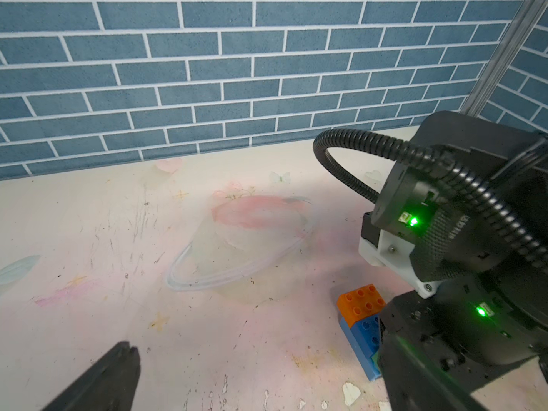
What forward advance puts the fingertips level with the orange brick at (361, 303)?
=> 15.2 centimetres.
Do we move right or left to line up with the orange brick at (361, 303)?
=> Right.
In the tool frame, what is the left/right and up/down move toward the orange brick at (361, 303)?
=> Right 11.8 centimetres, down 14.9 centimetres.
